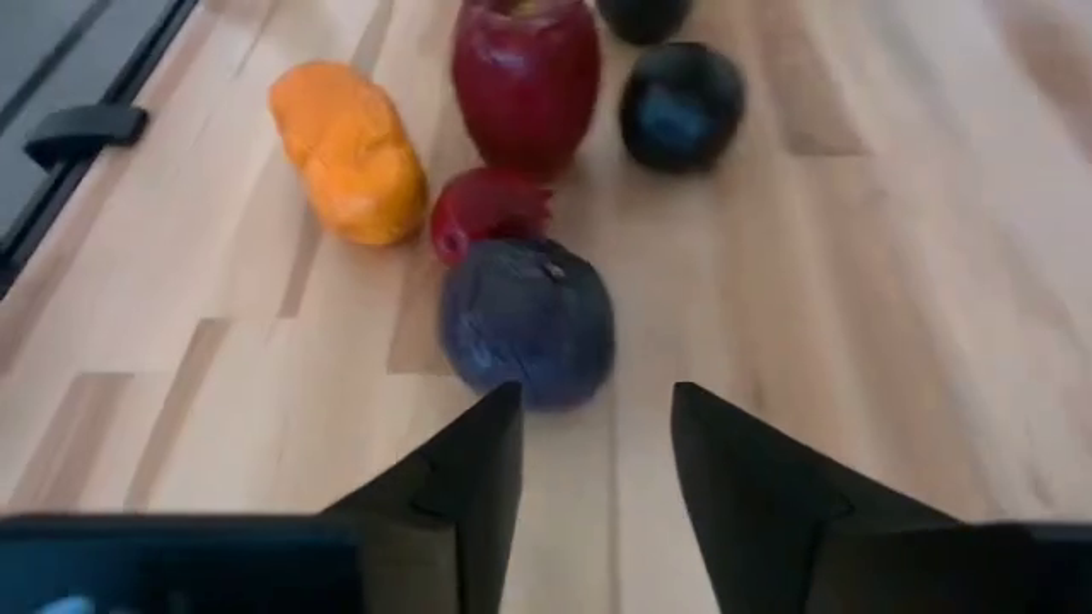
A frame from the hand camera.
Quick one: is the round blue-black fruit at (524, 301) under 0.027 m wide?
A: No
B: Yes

A

